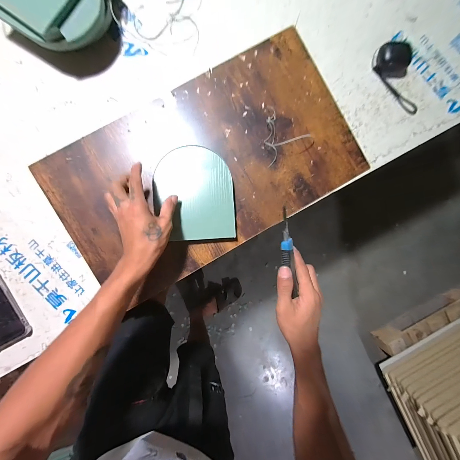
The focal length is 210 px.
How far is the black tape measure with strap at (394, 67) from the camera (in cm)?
41.2
